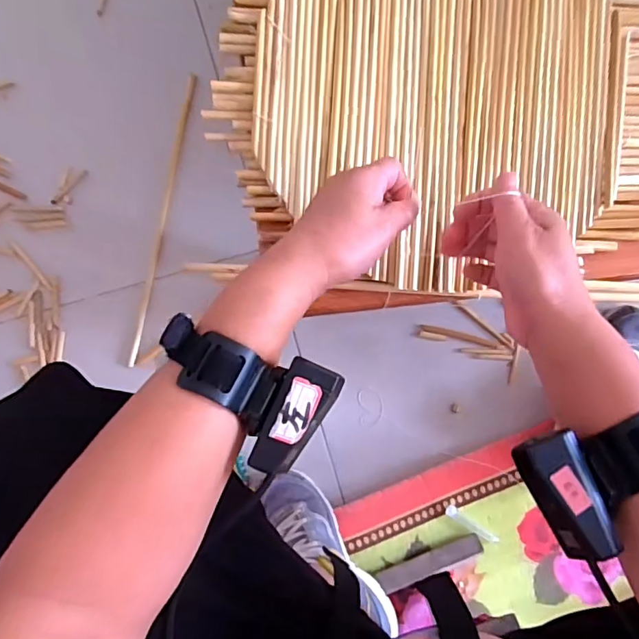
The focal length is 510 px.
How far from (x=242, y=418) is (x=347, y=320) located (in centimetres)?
39.8

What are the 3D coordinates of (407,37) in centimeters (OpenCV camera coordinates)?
(8.1, -25.8, 45.6)

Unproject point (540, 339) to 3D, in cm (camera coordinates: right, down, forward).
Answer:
(13.9, 1.3, 30.5)

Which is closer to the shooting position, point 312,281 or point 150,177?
point 312,281

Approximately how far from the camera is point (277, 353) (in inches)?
12.57

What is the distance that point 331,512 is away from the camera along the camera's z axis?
667 mm

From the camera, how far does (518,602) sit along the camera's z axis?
666 mm

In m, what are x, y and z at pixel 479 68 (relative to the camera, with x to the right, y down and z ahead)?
(0.147, -0.229, 0.450)

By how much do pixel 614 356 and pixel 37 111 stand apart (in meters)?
0.783

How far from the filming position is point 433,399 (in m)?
0.689

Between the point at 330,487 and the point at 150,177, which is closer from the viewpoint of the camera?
the point at 330,487

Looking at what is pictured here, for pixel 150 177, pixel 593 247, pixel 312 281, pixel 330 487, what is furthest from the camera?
pixel 150 177

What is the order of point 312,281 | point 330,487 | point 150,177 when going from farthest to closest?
point 150,177
point 330,487
point 312,281

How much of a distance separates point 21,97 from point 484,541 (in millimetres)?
879

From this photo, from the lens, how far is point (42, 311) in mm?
720

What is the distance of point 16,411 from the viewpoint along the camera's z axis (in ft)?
1.220

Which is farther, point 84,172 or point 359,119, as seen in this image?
point 84,172

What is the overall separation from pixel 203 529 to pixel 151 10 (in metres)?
0.722

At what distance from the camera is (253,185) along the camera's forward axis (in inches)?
18.30

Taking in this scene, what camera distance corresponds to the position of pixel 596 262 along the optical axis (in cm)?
46.6

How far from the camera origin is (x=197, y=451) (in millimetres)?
289

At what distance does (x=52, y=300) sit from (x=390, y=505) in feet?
1.729

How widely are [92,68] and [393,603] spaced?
0.819 meters
